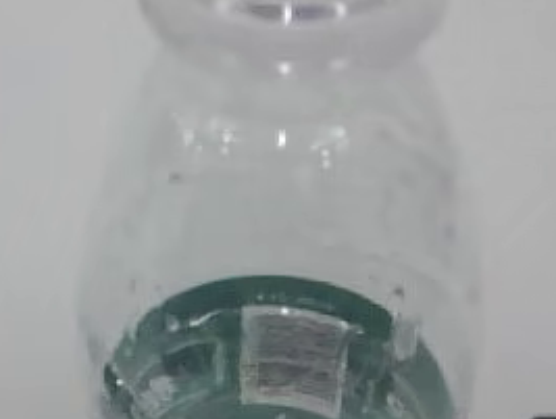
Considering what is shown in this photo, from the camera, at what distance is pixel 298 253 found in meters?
0.300

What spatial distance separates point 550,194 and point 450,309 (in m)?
0.060

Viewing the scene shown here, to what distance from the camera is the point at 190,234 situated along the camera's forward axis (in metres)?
0.304

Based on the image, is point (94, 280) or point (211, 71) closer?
point (94, 280)

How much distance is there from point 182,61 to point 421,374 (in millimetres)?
154

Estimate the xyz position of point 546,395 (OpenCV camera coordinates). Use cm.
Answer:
(6.9, 4.8, 26.6)

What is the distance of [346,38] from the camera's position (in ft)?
1.240

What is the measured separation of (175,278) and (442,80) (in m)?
0.130

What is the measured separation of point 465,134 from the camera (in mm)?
341

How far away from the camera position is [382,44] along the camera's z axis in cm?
37.6

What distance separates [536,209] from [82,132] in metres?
0.147

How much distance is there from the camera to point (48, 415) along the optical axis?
25.6 cm

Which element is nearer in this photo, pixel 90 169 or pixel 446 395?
pixel 446 395

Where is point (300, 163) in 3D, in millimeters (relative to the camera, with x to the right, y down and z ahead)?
(7, -15, 328)

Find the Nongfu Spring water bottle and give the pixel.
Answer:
(284, 386)

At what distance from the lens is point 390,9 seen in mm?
392

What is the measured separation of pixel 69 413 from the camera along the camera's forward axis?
0.257 meters
